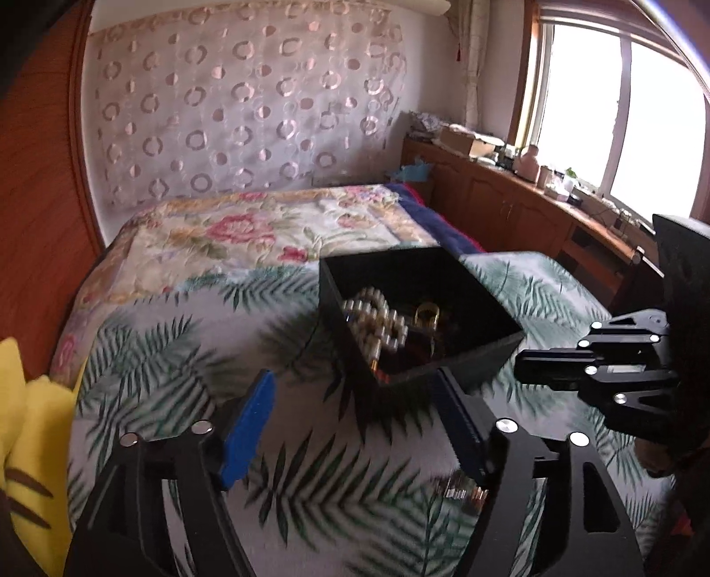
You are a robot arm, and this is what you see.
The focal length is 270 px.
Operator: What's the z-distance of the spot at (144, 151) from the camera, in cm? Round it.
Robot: 122
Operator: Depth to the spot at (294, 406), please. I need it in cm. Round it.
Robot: 18
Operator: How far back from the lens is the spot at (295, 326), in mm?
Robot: 240
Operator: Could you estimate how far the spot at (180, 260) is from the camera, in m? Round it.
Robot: 0.75
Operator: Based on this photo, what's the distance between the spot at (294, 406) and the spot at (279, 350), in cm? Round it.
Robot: 5
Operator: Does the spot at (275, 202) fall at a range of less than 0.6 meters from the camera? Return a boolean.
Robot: False
